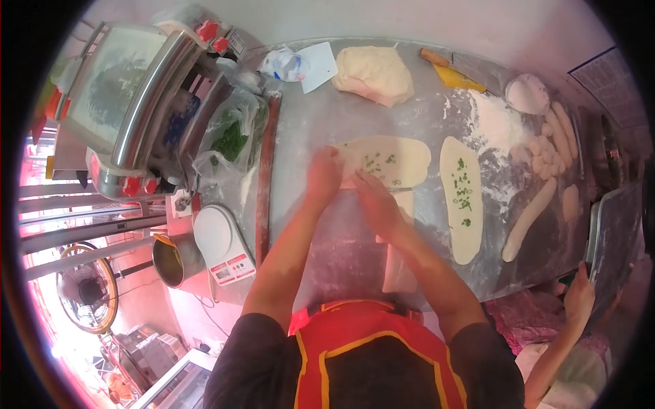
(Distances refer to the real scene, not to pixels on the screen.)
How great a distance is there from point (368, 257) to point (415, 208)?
164 mm

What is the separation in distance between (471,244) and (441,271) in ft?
0.72

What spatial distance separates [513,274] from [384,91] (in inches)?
26.18

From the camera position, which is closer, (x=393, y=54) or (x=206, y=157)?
(x=206, y=157)

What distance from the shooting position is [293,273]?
1.073 feet

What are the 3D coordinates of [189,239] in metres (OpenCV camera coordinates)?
(-0.429, 0.091, 0.477)

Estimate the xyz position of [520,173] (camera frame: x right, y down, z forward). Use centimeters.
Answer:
(54.6, -10.3, 45.6)

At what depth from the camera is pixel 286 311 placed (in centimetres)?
31.0

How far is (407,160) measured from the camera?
473 mm

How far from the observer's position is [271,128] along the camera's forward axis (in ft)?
1.51

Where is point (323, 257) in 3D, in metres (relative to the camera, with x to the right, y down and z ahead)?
(-0.042, 0.121, 0.495)

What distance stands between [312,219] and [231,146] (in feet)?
1.04

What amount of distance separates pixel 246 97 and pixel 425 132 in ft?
1.38

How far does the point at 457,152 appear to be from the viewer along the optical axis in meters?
0.46

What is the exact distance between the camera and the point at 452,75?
43.8 centimetres

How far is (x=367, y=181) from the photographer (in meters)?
0.41

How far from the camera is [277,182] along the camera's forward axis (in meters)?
0.50

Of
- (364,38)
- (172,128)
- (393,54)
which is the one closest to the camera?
(172,128)

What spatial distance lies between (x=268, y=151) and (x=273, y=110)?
0.344ft

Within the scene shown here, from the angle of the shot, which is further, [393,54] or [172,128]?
[393,54]

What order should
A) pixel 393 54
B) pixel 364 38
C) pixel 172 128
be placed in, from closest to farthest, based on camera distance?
pixel 172 128
pixel 393 54
pixel 364 38

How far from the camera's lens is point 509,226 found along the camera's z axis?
1.551 ft
